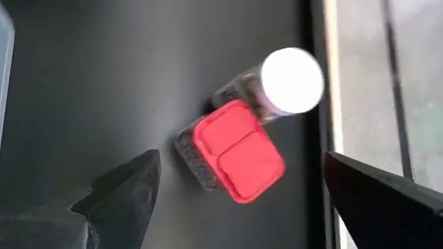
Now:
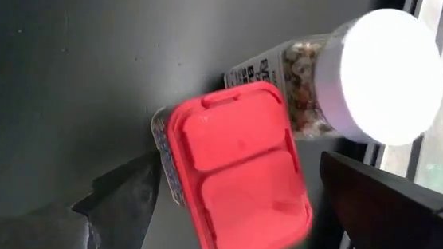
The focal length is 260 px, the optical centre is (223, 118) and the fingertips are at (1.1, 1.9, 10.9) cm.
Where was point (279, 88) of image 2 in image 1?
[244, 100]
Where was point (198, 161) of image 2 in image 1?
[214, 151]
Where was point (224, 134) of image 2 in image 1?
[222, 133]
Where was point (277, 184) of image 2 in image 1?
[258, 150]
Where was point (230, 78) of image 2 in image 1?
[215, 99]
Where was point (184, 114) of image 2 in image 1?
[200, 130]
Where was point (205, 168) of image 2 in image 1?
[219, 153]
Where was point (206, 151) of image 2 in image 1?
[216, 144]
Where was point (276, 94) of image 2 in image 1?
[243, 104]
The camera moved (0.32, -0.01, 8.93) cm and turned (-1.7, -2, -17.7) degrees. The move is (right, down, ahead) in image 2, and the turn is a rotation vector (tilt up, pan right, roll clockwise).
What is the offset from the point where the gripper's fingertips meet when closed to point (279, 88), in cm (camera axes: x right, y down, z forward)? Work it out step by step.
In image 1: (244, 100)
Lens distortion: small
Corrected for the turn = (244, 100) rotated by (1.7, 2, 17.7) degrees = (259, 101)
Shift in x = 259 - 279 = -20 px
Pixels from centre = 259 - 223 = 36 px
Depth = (focal length × move right - pixels from centre × move ahead) / shift = (260 × 0.32 - 36 × 8.93) / (-20) = (83.2 - 321.48) / (-20) = -238.28 / (-20) = 11.9 cm
Right of the camera = (x - centre x) × depth / focal length = (279 - 223) × 11.9 / 260 = 2.6 cm
Down from the camera = (y - centre y) × depth / focal length = (88 - 118) × 11.9 / 260 = -1.4 cm
From the fingertips = (right, down, depth) - fingertips = (2.6, -1.4, 11.9) - (1.1, 1.9, 10.9) = (1.5, -3.3, 1.0) cm
Between the fingers? no
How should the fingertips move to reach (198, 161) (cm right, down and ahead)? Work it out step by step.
In image 1: (214, 151)
Lens distortion: small
Corrected for the turn = (214, 151) rotated by (1.7, 2, 17.7) degrees = (215, 140)
Shift in y = 140 - 161 = -21 px
Pixels from centre = 140 - 118 = 22 px
Depth = (focal length × move down - pixels from centre × move ahead) / shift = (260 × (-0.01) - 22 × 8.93) / (-21) = (-2.6 - 196.46) / (-21) = -199.06 / (-21) = 9.5 cm
Right of the camera = (x - centre x) × depth / focal length = (198 - 223) × 9.5 / 260 = -0.9 cm
Down from the camera = (y - centre y) × depth / focal length = (161 - 118) × 9.5 / 260 = 1.6 cm
From the fingertips = (right, down, depth) - fingertips = (-0.9, 1.6, 9.5) - (1.1, 1.9, 10.9) = (-2.0, -0.3, -1.4) cm
Between the fingers? yes
